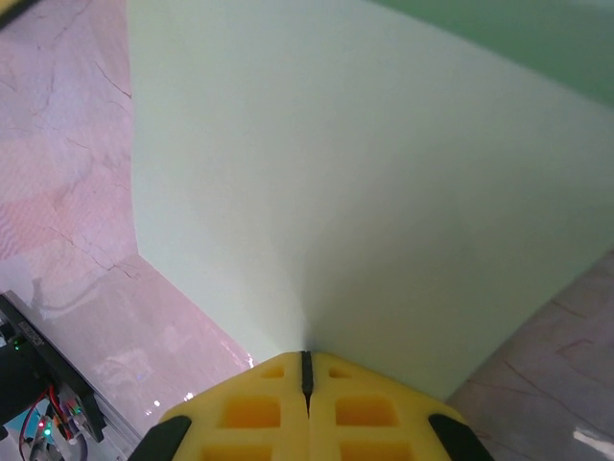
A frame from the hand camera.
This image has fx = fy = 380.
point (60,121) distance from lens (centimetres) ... 13.0
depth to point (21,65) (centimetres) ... 13.1
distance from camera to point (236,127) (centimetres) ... 7.7
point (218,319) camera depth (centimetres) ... 11.6
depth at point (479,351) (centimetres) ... 6.3
